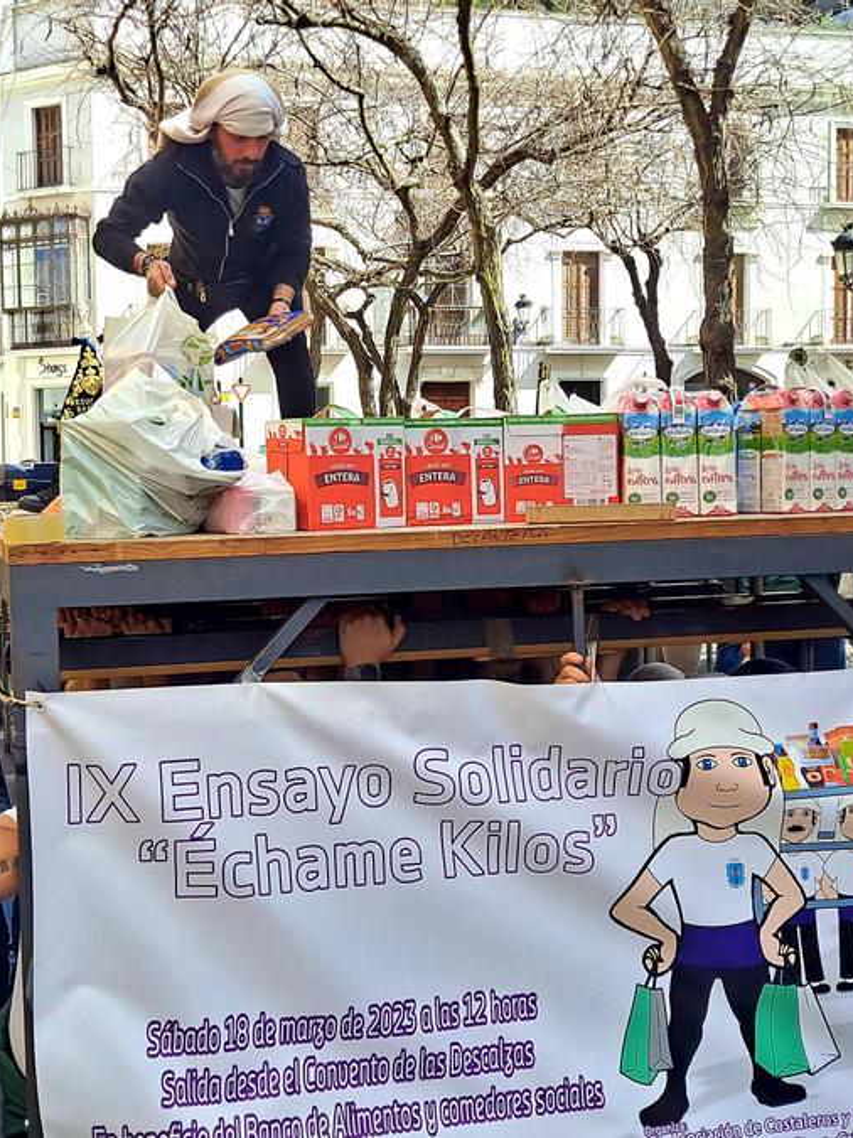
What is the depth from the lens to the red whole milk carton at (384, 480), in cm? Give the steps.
Opposite edges: (384, 420), (389, 528)
Real size parallel to the image plane ≈ 25.4 cm
Apparent size = sqrt((389 - 384)^2 + (528 - 420)^2) = 108 px
Focal length ≈ 1530 px
Depth = focal length * real size / apparent size = 1530 * 25.4 / 108 = 359.8 cm
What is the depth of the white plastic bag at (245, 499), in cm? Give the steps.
Opposite edges: (206, 514), (297, 514)
Real size parallel to the image plane ≈ 20.6 cm
Apparent size = 297 - 206 = 91 px
Depth = focal length * real size / apparent size = 1530 * 20.6 / 91 = 346.4 cm
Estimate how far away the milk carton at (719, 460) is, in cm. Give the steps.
Opposite edges: (715, 390), (718, 516)
Real size parallel to the image plane ≈ 30.5 cm
Apparent size = sqrt((718 - 715)^2 + (516 - 390)^2) = 126 px
Depth = focal length * real size / apparent size = 1530 * 30.5 / 126 = 370.4 cm
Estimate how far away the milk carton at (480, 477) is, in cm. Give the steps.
Opposite edges: (480, 418), (484, 524)
Real size parallel to the image plane ≈ 25.4 cm
Apparent size = sqrt((484 - 480)^2 + (524 - 418)^2) = 106 px
Depth = focal length * real size / apparent size = 1530 * 25.4 / 106 = 366.6 cm
